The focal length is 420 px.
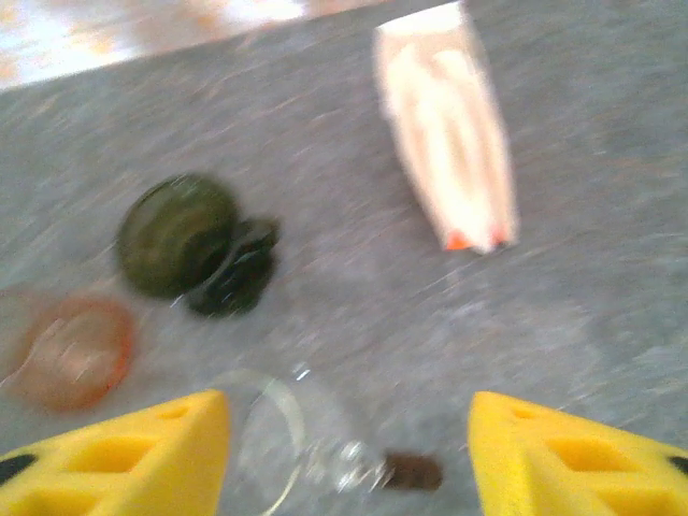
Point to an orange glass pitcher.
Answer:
(69, 355)

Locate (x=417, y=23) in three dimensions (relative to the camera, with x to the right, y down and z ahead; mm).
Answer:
(47, -158, 285)

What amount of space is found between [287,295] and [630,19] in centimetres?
42.1

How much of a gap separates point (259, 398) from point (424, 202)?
0.710ft

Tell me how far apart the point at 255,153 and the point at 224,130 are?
0.053 m

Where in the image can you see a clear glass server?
[312,446]

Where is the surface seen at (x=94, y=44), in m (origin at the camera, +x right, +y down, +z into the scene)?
(-0.313, -0.258, 0.512)

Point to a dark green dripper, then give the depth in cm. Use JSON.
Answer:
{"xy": [187, 242], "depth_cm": 35.4}

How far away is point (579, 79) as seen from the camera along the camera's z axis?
390mm

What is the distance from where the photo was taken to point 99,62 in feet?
1.753

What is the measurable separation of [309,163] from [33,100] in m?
0.403

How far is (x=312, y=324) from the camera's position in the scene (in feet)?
1.155

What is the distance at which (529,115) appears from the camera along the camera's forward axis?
15.20 inches

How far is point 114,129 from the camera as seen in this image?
0.488 metres

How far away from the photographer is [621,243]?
12.86 inches

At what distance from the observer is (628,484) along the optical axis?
0.188 feet

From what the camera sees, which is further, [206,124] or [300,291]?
[206,124]

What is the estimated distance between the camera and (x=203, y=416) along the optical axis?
79 millimetres

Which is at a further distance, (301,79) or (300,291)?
(301,79)
